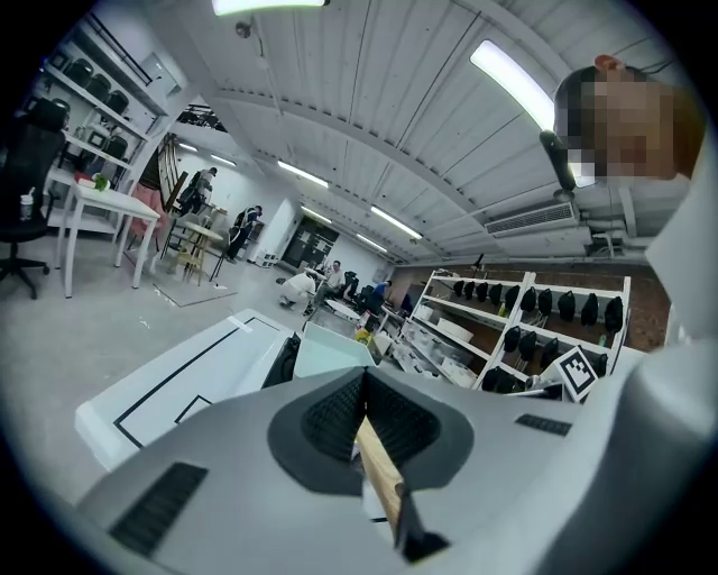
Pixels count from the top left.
[request] Point x=347, y=166 closer than point x=232, y=249? (Y/N)
[reply] Y
[request] What's the as-the-crow-flies distance from point x=347, y=166 to point x=232, y=249?
[reply] 3.16 metres
[request] Would you say point x=489, y=372 sits under 3 metres away from the camera? (Y/N)
[reply] Y
[request] Say whether point x=414, y=271 is located less than 10 metres from the camera that shot this. (Y/N)
[reply] Y
[request] Tell me the distance between the camera and point x=439, y=356.
[reply] 2.16 metres
[request] Estimate the camera's range to point x=485, y=336.
[reply] 2.03 metres
